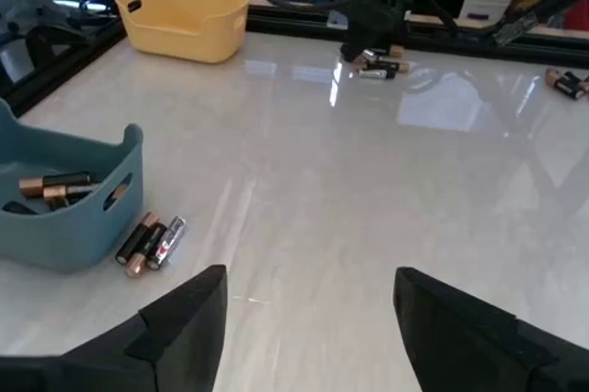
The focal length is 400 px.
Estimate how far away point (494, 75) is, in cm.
48.6
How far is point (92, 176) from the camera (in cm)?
30.4
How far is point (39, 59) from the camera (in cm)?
48.0
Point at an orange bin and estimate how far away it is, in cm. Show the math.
Pixel: (207, 20)
Opposite edges: (124, 26), (245, 26)
Size in pixels = 245 − 124 = 121 px
Physical size ≈ 14.3 cm
Distance from the camera = focal length × physical size ÷ size in pixels = 400 × 14.3 ÷ 121 = 47.3 cm
